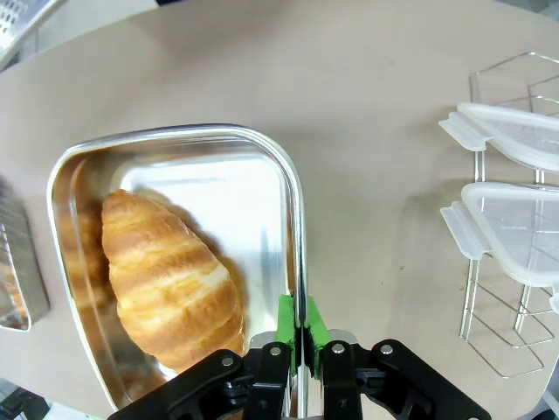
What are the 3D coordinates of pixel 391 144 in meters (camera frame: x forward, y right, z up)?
(0.276, 0.110, 0.070)

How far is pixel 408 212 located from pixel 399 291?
82 mm

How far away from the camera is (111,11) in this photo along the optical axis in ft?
3.924

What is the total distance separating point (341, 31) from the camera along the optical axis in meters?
0.263

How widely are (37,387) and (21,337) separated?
14.7cm

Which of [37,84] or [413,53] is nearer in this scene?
[413,53]

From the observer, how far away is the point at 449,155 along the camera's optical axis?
0.264 m

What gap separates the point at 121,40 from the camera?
12.35 inches

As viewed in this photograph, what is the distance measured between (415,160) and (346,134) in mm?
69

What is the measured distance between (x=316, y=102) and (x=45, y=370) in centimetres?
70.7

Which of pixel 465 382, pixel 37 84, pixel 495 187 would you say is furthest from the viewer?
pixel 37 84

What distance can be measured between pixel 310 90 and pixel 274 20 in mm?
83

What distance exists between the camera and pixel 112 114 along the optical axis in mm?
335

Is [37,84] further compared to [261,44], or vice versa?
[37,84]

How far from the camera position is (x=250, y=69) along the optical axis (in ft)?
0.954

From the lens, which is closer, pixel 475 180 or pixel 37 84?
pixel 475 180

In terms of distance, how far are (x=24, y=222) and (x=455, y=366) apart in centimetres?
63.9

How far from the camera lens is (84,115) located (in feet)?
1.134

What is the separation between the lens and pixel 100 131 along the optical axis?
34.4 cm

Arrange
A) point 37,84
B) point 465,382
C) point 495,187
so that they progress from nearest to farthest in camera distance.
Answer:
point 495,187 → point 465,382 → point 37,84

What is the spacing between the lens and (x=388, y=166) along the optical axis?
0.280 metres

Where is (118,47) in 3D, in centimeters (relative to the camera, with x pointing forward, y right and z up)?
(31.6, -18.8, 20.9)

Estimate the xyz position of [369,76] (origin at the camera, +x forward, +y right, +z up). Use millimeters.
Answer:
(267, 90, 133)
